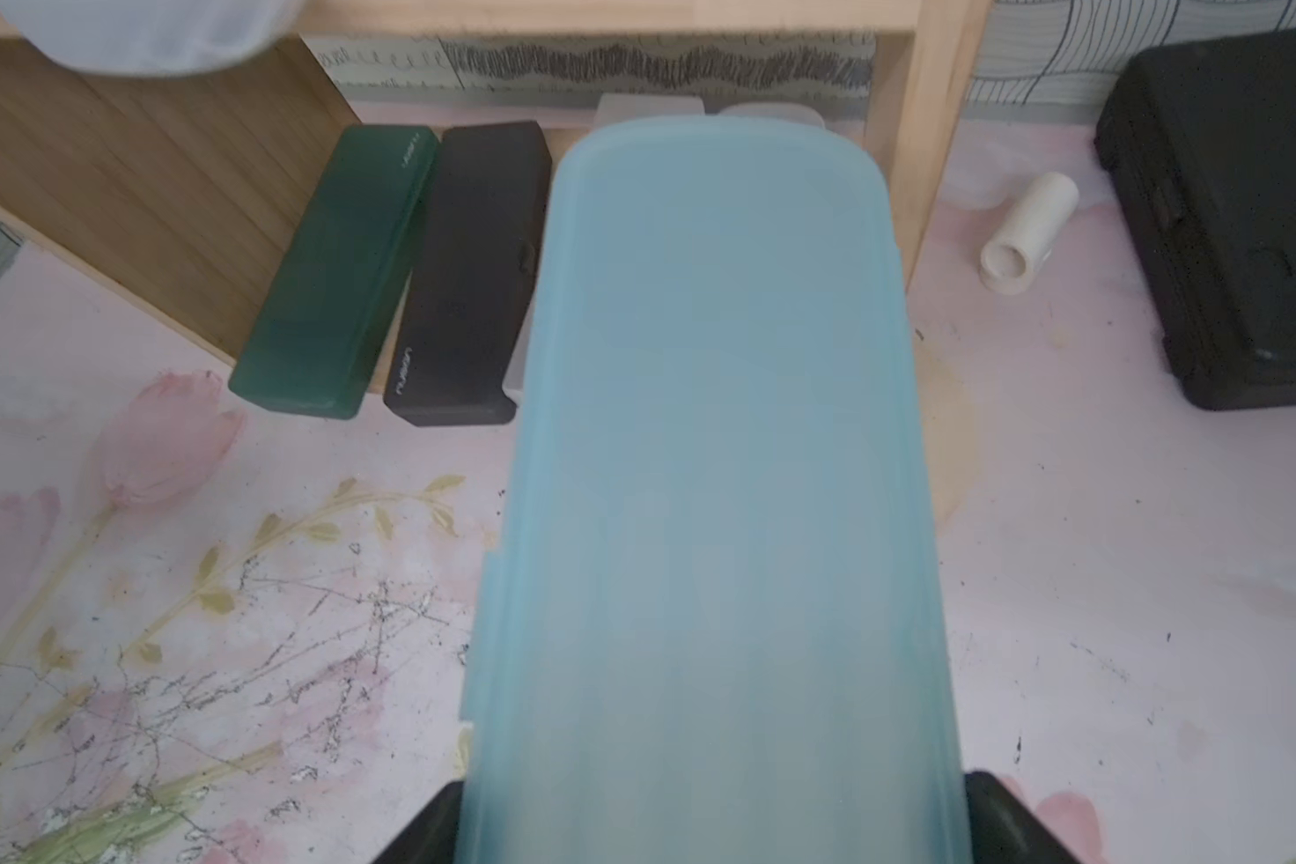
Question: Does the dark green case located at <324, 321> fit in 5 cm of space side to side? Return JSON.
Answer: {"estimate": false}

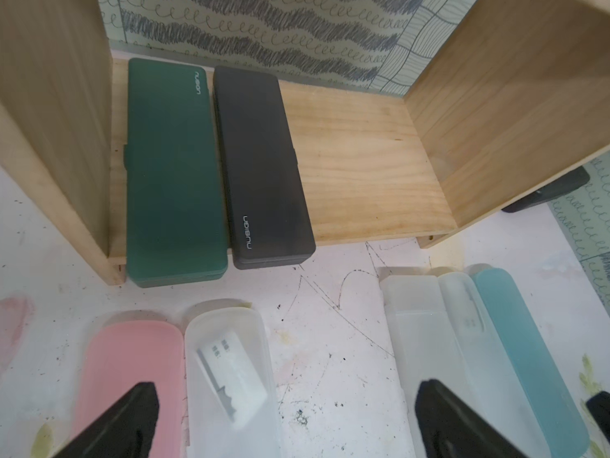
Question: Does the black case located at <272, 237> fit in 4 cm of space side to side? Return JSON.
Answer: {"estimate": false}

